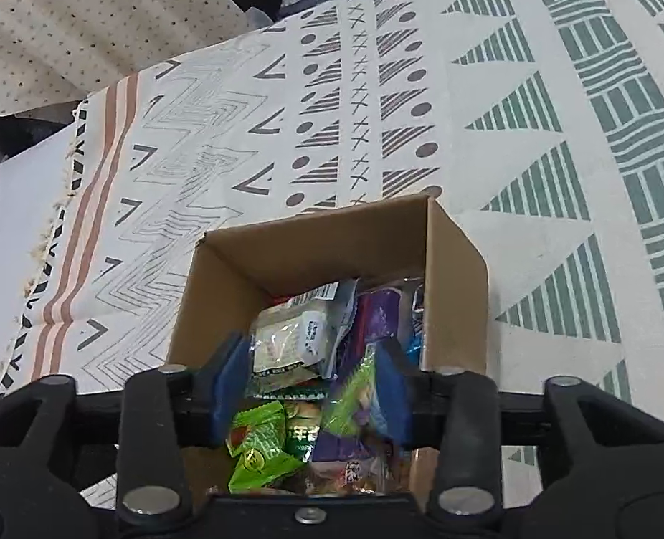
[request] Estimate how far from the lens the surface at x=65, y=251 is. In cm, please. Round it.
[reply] Around 61cm.
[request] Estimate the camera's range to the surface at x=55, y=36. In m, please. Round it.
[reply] Around 0.72m.
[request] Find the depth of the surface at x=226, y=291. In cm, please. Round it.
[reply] Around 34cm.
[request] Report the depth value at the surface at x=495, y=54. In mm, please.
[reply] Around 422mm.
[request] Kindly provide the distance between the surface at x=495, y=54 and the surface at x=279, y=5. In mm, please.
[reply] Around 1351mm.
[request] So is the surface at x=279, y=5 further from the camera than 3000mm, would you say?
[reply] No.
